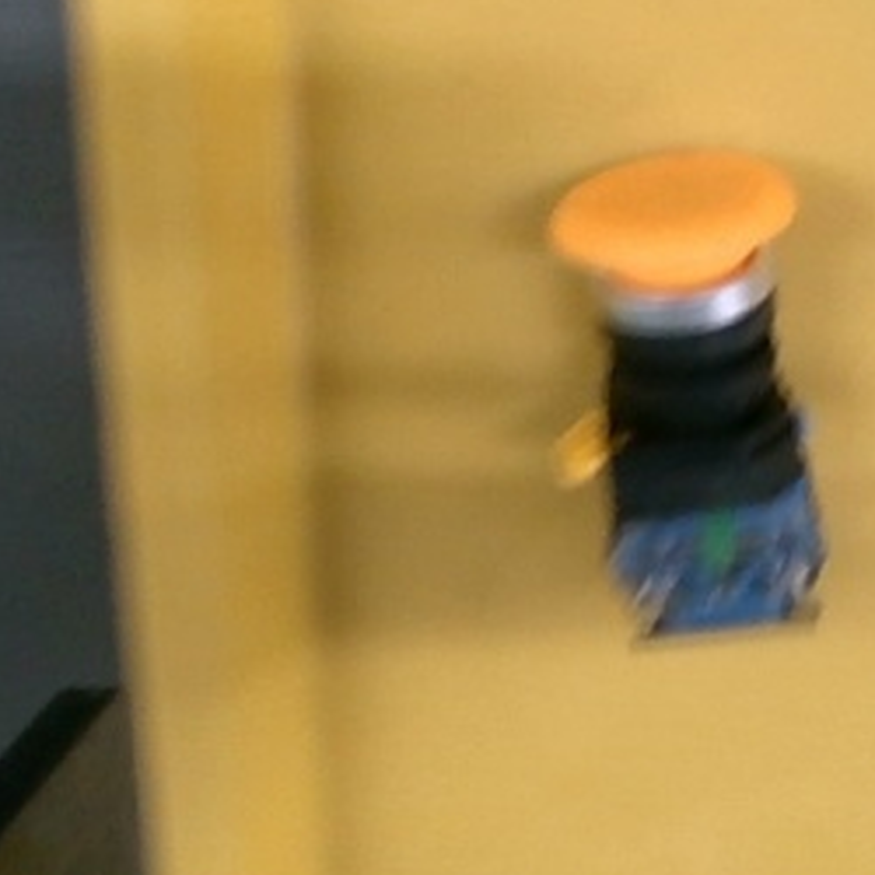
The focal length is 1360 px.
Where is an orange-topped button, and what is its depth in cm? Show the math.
Position in the image: (677, 218)
Edge pixels: (551, 222), (789, 222)
Size in pixels = 789 - 551 = 238 px
Physical size ≈ 3.7 cm
Depth = focal length * physical size / size in pixels = 1360 * 3.7 / 238 = 21.1 cm
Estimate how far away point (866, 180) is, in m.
0.235
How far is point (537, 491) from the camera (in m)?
0.256
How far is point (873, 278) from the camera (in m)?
0.241
